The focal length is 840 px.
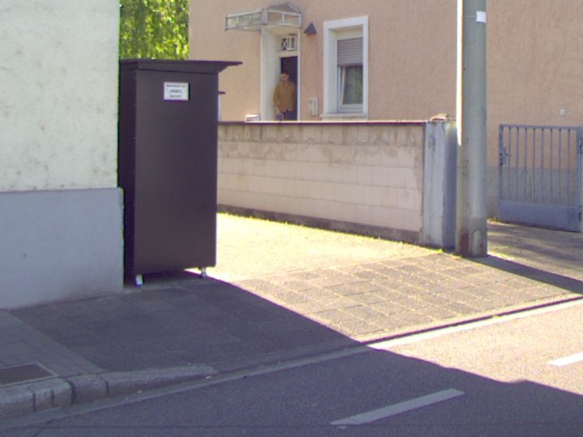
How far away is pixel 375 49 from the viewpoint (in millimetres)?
15557

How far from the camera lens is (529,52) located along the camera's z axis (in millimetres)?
12809

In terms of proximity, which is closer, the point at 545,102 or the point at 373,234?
the point at 373,234

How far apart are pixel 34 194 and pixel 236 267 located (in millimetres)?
2274

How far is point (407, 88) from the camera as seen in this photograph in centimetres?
1497

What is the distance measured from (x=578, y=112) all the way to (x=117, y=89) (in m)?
7.68

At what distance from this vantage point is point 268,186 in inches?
498

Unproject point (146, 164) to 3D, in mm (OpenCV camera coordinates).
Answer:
(-1285, -465, 7503)

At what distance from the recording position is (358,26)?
52.8 feet

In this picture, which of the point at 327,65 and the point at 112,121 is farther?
the point at 327,65

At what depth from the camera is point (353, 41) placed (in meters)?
16.4

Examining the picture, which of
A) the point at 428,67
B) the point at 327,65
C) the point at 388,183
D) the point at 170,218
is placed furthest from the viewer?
the point at 327,65

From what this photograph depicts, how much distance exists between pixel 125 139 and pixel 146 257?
1.03 meters

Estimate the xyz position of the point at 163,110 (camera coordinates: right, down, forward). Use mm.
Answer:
(-1143, -934, 7483)

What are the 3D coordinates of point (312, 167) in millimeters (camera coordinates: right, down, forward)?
(297, -701, 11811)

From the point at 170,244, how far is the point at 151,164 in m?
0.73

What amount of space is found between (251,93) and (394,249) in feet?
33.1

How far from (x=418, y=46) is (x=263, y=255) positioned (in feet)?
22.6

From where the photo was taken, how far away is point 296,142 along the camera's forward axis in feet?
39.6

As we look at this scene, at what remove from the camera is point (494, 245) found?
33.5 feet

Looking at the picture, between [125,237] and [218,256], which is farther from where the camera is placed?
[218,256]

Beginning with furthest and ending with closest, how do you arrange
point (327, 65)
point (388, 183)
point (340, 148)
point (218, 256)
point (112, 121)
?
point (327, 65), point (340, 148), point (388, 183), point (218, 256), point (112, 121)

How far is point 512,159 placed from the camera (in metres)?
13.2
